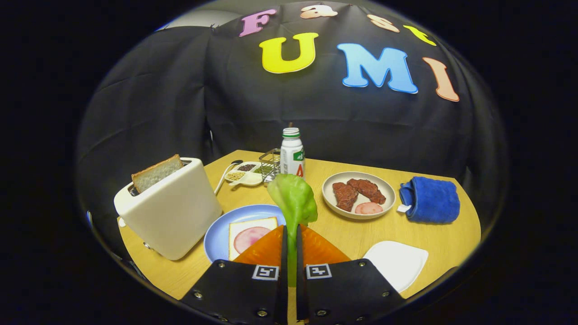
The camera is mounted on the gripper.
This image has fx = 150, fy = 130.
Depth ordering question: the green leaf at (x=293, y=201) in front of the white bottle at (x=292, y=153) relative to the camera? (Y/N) Y
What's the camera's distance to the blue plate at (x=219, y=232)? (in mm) Roughly 240 mm.
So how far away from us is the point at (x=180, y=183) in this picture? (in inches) It's about 7.7 in away.
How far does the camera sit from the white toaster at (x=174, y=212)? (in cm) I'd say 17.6 cm.
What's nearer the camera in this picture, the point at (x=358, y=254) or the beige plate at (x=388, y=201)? The point at (x=358, y=254), I think.
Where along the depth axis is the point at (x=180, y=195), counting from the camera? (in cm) It's 19.5 cm away.
